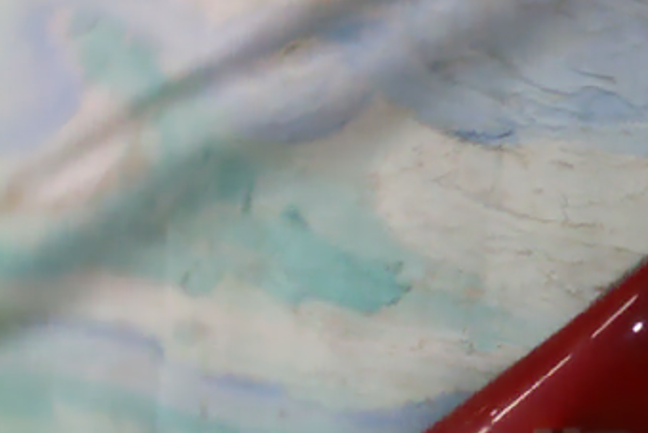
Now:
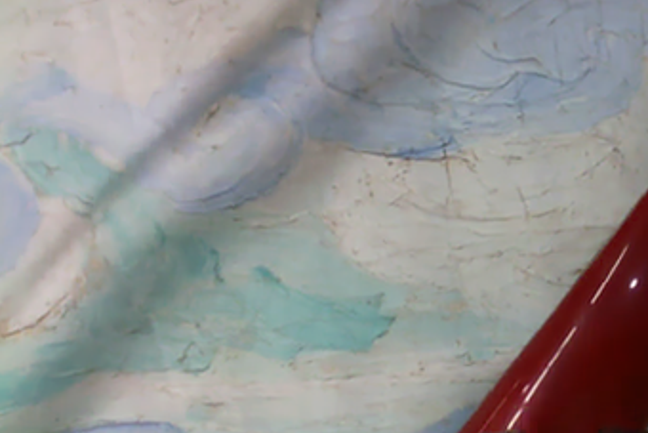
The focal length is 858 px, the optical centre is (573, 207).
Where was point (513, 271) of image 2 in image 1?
[542, 278]
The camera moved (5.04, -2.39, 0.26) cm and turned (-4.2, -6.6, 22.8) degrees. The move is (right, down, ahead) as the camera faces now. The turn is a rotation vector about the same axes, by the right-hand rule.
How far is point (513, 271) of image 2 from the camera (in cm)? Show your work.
In image 1: (542, 278)
Lens distortion: small
With the camera's turn undone = (542, 278) rotated by (4.2, 6.6, -22.8) degrees = (656, 204)
Shift in x = 656 − 513 = 143 px
Pixels from centre = 656 − 573 = 83 px
Depth = (focal length × move right − pixels from centre × move ahead) ÷ shift = (858 × 5.04 − 83 × 0.26) ÷ 143 = (4324.32 − 21.58) ÷ 143 = 4302.74 ÷ 143 = 30.1 cm
